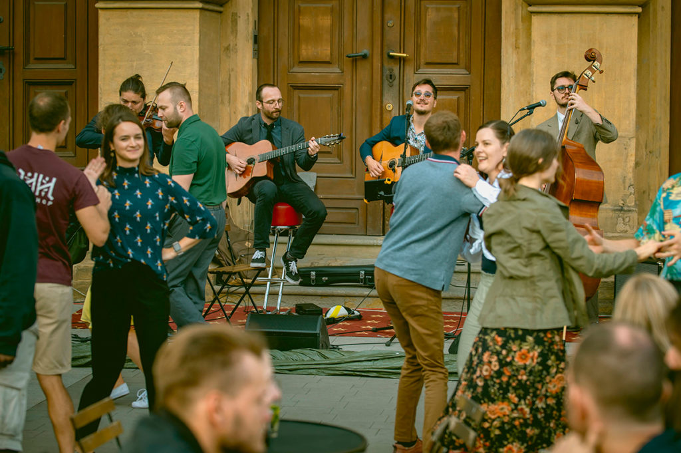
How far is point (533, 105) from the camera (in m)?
12.359
